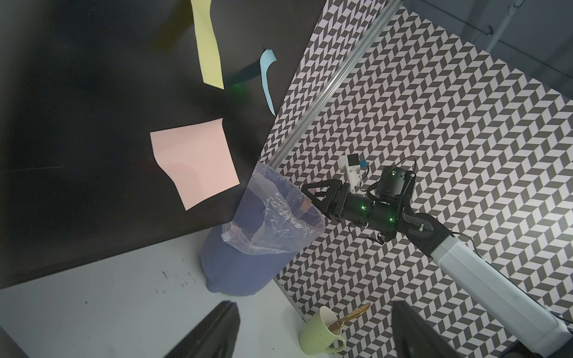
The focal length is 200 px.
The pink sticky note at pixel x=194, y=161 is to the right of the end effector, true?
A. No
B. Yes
A
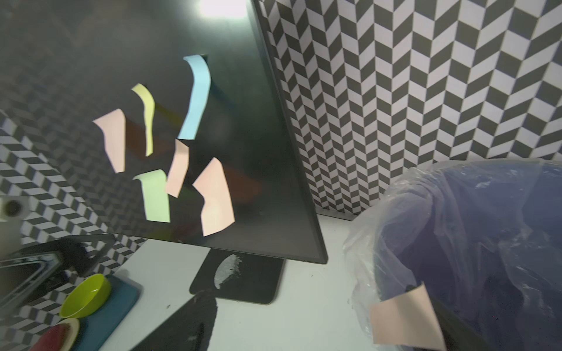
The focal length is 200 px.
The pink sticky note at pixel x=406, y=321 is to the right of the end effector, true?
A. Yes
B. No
A
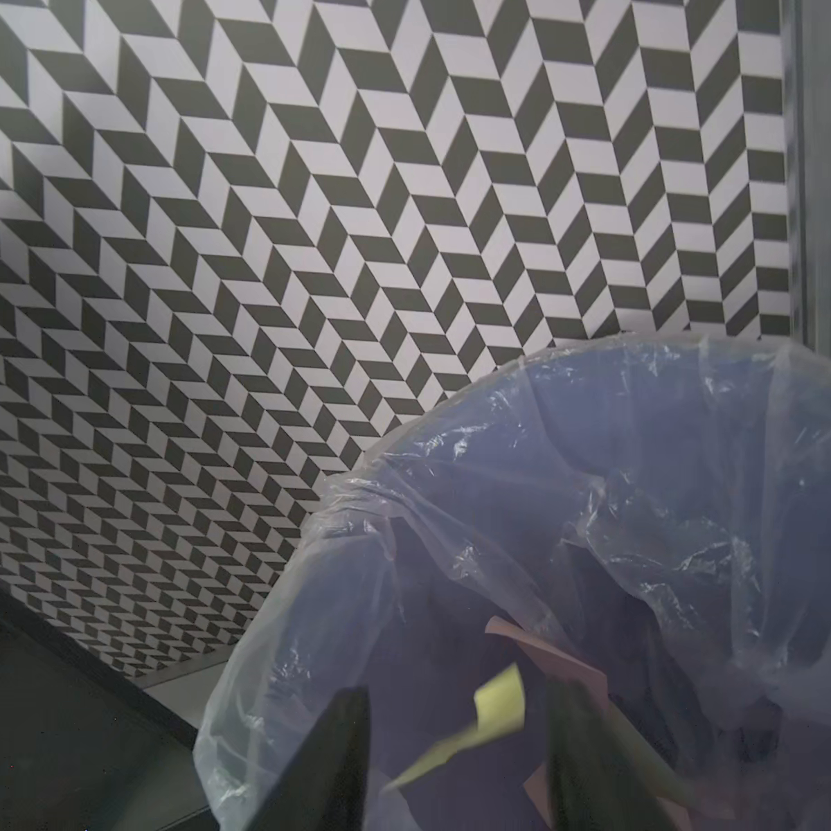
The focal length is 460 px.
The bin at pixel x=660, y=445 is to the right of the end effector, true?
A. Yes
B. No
A
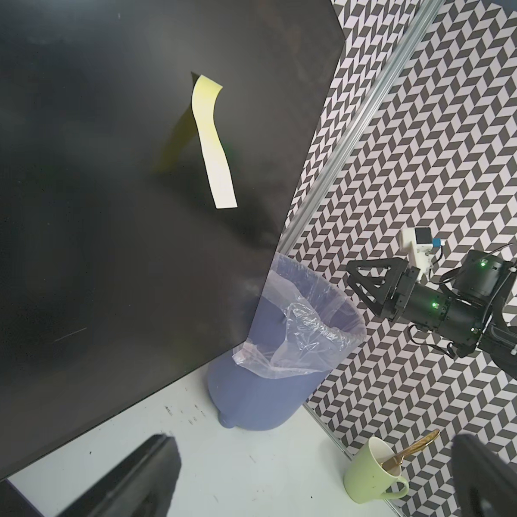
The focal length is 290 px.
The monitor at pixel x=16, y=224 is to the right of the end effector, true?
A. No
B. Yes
A
